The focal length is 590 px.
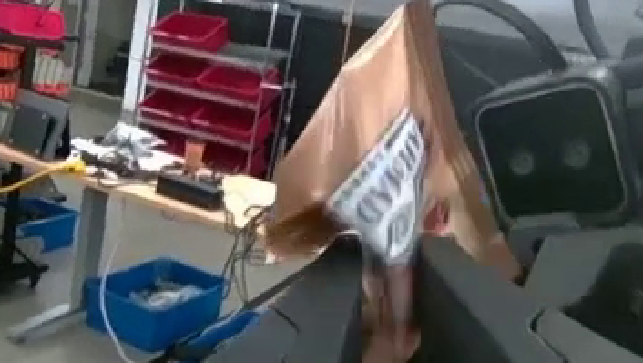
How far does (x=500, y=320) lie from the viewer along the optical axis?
0.237ft

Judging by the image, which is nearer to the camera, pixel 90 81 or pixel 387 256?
pixel 387 256

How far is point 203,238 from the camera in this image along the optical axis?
3.89m

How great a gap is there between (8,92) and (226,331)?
1414 millimetres

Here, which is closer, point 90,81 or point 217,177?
point 217,177

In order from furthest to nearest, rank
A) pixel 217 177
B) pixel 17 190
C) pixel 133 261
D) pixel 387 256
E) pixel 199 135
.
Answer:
pixel 199 135, pixel 133 261, pixel 17 190, pixel 217 177, pixel 387 256

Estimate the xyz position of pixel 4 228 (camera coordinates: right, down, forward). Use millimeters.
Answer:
(-1509, 224, 2847)

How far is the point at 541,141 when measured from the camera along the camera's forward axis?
0.19m

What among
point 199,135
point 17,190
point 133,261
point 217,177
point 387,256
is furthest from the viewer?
point 199,135

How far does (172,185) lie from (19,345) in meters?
1.03

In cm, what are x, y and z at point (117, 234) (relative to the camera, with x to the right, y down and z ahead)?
(-117.7, 30.3, 345.0)

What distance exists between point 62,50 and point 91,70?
2729 millimetres

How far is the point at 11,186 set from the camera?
8.292ft

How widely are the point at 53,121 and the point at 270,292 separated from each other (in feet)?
5.32

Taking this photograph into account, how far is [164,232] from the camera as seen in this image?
3.83 meters

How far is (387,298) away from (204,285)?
3.06m

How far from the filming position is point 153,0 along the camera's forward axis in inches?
211.13

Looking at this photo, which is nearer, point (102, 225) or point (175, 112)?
point (102, 225)

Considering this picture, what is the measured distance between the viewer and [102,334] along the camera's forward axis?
275.2 cm

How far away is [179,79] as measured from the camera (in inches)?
202.60

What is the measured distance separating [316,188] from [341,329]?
0.099 ft

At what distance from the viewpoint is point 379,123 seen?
3.88 inches

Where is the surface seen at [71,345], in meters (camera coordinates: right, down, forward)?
(-1.082, 0.710, 2.604)
